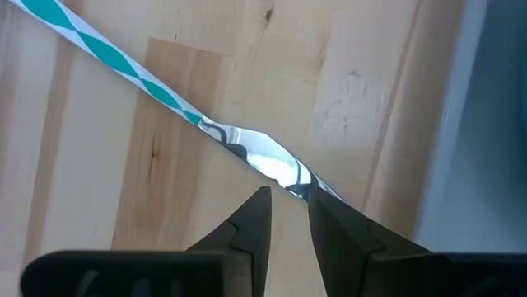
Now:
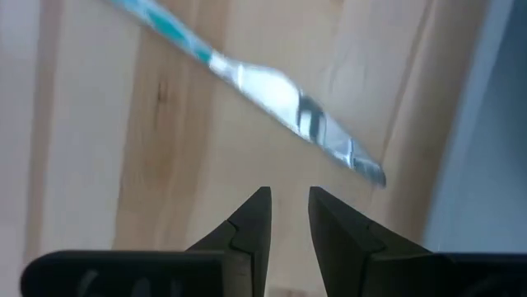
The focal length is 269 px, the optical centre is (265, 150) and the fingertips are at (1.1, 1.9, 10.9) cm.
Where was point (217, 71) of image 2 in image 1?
[205, 132]
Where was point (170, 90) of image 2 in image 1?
[163, 148]
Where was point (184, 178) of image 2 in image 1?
[174, 227]
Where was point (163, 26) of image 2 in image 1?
[157, 92]
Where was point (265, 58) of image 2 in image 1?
[250, 120]
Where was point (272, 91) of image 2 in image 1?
[256, 149]
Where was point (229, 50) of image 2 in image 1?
[217, 114]
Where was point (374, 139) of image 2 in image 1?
[355, 191]
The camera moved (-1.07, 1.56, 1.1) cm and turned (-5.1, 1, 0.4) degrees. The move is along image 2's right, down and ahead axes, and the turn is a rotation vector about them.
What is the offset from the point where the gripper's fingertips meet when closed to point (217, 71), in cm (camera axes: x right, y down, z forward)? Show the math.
In image 1: (205, 132)
Lens distortion: small
With the camera's turn undone = (205, 132) rotated by (5.1, -1, -0.4) degrees = (199, 108)
Disparity in y = 108 - 71 = 37 px
Pixels from centre = 108 - 150 = -42 px
Depth = (focal length * move down - pixels from centre * move ahead) / disparity = (269 * 1.56 - (-42) * 1.1) / 37 = (419.64 - (-46.2)) / 37 = 465.84 / 37 = 12.6 cm
Right of the camera = (x - centre x) * depth / focal length = (217 - 265) * 12.6 / 269 = -2.2 cm
Down from the camera = (y - centre y) * depth / focal length = (71 - 150) * 12.6 / 269 = -3.7 cm
From the fingertips = (right, down, depth) - fingertips = (-2.2, -3.7, 12.6) - (1.1, 1.9, 10.9) = (-3.3, -5.6, 1.7) cm
Between the fingers? no
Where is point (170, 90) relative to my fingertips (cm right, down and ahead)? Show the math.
In image 1: (163, 148)
Lens distortion: small
With the camera's turn undone = (163, 148) rotated by (5.1, -1, -0.4) degrees = (157, 125)
Disparity in y = 125 - 90 = 35 px
Pixels from centre = 125 - 150 = -25 px
Depth = (focal length * move down - pixels from centre * move ahead) / disparity = (269 * 1.56 - (-25) * 1.1) / 35 = (419.64 - (-27.5)) / 35 = 447.14 / 35 = 12.8 cm
Right of the camera = (x - centre x) * depth / focal length = (170 - 265) * 12.8 / 269 = -4.5 cm
Down from the camera = (y - centre y) * depth / focal length = (90 - 150) * 12.8 / 269 = -2.9 cm
From the fingertips = (right, down, depth) - fingertips = (-4.5, -2.9, 12.8) - (1.1, 1.9, 10.9) = (-5.6, -4.8, 1.9) cm
Between the fingers? no
